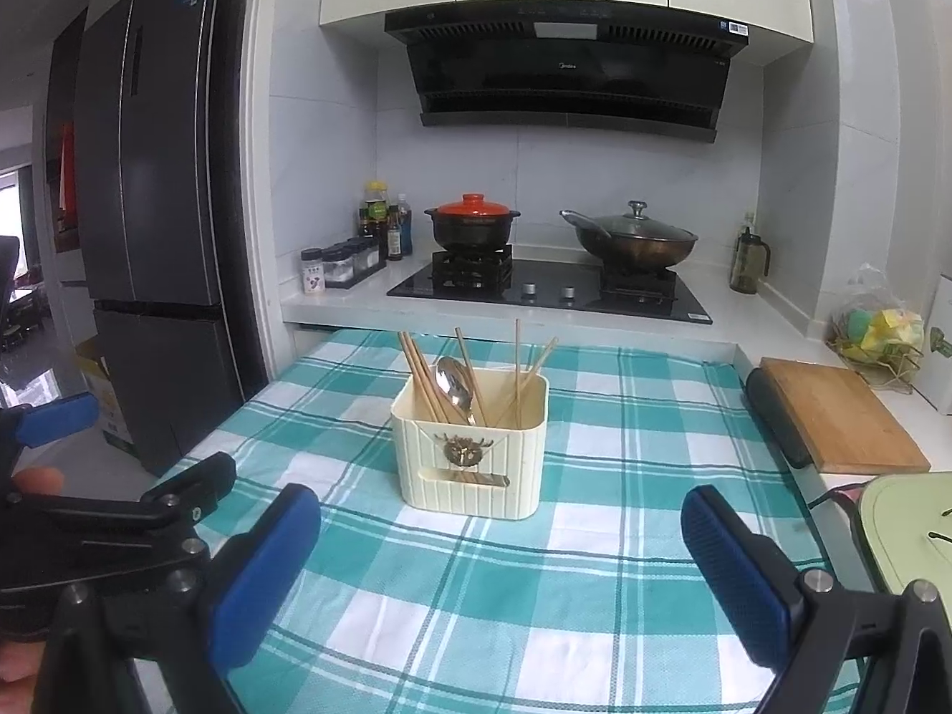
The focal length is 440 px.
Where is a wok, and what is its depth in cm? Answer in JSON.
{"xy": [632, 240], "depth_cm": 94.7}
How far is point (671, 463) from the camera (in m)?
0.56
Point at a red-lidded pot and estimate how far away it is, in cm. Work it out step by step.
Location: (476, 223)
Edges: (432, 221), (511, 222)
Size in pixels = √((511 - 432)² + (222 - 221)²) = 79 px
Physical size ≈ 20.5 cm
Depth = focal length · physical size / size in pixels = 440 · 20.5 / 79 = 114.2 cm
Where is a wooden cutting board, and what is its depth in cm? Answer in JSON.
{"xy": [850, 434], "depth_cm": 46.6}
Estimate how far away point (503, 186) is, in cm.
134.7
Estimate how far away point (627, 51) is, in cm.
92.7
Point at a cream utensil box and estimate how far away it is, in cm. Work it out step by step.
Location: (453, 469)
Edges: (395, 446), (544, 446)
Size in pixels = 544 - 395 = 149 px
Physical size ≈ 15.6 cm
Depth = focal length · physical size / size in pixels = 440 · 15.6 / 149 = 46.1 cm
